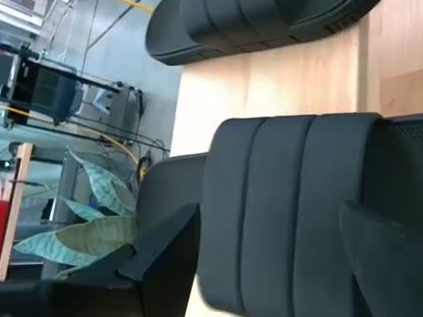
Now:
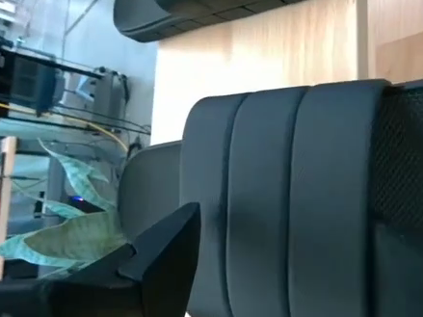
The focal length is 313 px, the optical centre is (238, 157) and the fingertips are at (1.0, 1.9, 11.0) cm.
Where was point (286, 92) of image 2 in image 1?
[298, 119]
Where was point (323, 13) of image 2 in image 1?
[330, 53]
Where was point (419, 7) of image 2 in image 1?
[420, 47]
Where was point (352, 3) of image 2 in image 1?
[355, 46]
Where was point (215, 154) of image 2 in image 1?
[236, 167]
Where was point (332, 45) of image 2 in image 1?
[337, 81]
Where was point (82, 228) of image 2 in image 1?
[102, 229]
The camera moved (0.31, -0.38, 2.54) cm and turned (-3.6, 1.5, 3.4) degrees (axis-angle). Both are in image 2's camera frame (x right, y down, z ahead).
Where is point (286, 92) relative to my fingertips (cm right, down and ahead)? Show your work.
Match in image 1: (298, 119)
Lens distortion: small
With the camera's turn undone = (298, 119) rotated by (3.6, -1.5, -3.4) degrees = (287, 96)
Shift in y = 96 - 92 = 4 px, too small to triangulate
Estimated depth: about 10.6 cm
Right of the camera = (x - centre x) * depth / focal length = (286 - 238) * 10.6 / 313 = 1.6 cm
Down from the camera = (y - centre y) * depth / focal length = (92 - 157) * 10.6 / 313 = -2.2 cm
Offset = (right, down, depth) - fingertips = (1.6, -2.2, 10.6) - (1.0, 1.9, 11.0) = (0.6, -4.1, -0.4) cm
Would the fingertips close on that exact spot? no
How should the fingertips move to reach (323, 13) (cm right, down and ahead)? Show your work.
Match in image 1: (330, 53)
Lens distortion: small
With the camera's turn undone = (330, 53) rotated by (3.6, -1.5, -3.4) degrees = (316, 26)
Shift in y = 26 - 13 = 13 px
Pixels from centre = 26 - 157 = -131 px
Depth = (focal length * move down - pixels from centre * move ahead) / shift = (313 * (-0.38) - (-131) * 2.54) / 13 = (-118.94 - (-332.74)) / 13 = 213.8 / 13 = 16.4 cm
Right of the camera = (x - centre x) * depth / focal length = (323 - 238) * 16.4 / 313 = 4.5 cm
Down from the camera = (y - centre y) * depth / focal length = (13 - 157) * 16.4 / 313 = -7.5 cm
Offset = (right, down, depth) - fingertips = (4.5, -7.5, 16.4) - (1.0, 1.9, 11.0) = (3.5, -9.4, 5.4) cm
Would the fingertips close on that exact spot? no
